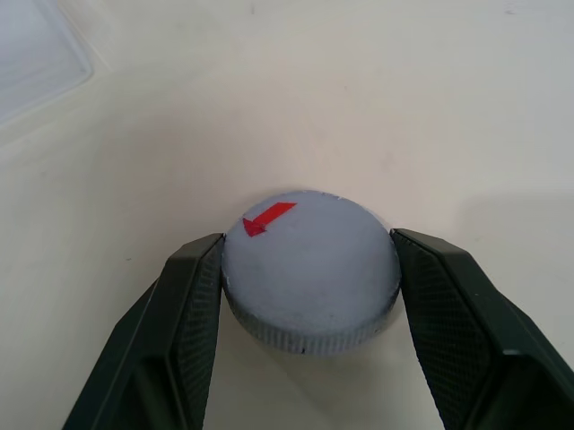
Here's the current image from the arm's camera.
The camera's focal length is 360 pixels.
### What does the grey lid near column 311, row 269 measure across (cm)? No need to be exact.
4 cm

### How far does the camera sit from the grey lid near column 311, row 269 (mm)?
86 mm

